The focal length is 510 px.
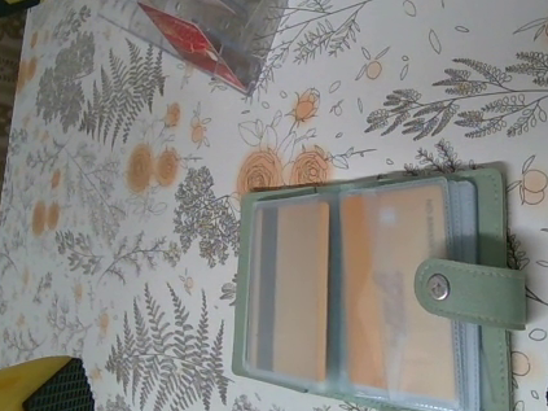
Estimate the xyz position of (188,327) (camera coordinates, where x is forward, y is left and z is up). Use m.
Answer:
(0.344, 0.056, -0.080)

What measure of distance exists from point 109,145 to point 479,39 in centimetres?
34.4

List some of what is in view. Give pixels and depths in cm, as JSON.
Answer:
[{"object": "grey-green card holder", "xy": [485, 291], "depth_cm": 17.8}]

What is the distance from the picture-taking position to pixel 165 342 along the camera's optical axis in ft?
1.192

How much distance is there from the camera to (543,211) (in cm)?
18.4

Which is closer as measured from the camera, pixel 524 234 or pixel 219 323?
pixel 524 234

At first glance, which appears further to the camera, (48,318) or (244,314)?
(48,318)

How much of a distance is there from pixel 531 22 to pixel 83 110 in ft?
1.412

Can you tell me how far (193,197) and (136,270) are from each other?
89 millimetres

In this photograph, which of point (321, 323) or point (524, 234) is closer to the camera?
point (524, 234)

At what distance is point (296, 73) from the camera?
0.291 m

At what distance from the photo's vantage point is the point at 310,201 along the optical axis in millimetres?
258

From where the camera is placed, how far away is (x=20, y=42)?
29.19 inches

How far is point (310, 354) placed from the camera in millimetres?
247

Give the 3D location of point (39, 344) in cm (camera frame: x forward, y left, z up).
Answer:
(53.1, 23.5, -13.9)

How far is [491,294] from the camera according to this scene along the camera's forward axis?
0.177 m

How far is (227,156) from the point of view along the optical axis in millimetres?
331

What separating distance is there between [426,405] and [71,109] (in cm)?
46.1
